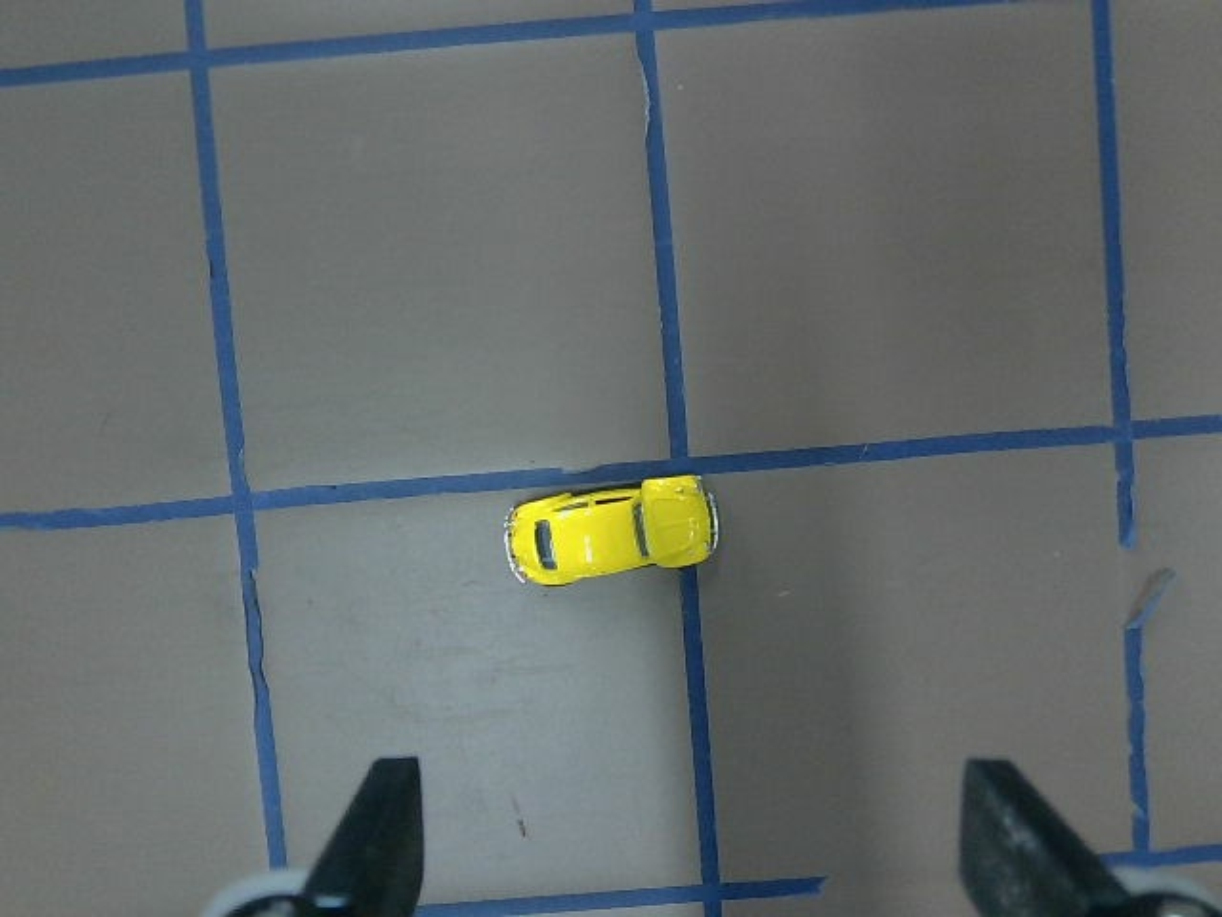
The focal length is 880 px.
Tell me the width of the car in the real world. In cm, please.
Around 4.3 cm

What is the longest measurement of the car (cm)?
Around 11.2 cm

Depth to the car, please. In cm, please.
Around 44.4 cm

